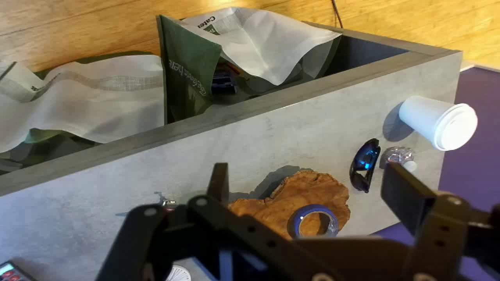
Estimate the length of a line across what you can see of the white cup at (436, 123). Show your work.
True span ≈ 8.4 cm
Opposite edges: (433, 145), (440, 101)
Apparent span = √((440 - 433)² + (145 - 101)²) = 45 px
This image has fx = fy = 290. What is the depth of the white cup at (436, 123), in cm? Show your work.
Distance = focal length · true span / apparent span = 290 · 8.4 / 45 = 54.1 cm
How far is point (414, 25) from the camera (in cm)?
146.9
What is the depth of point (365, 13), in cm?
135.7
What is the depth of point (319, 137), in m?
0.579
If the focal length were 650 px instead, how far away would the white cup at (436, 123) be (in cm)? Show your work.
Distance = focal length · true span / apparent span = 650 · 8.4 / 45 = 121.3 cm
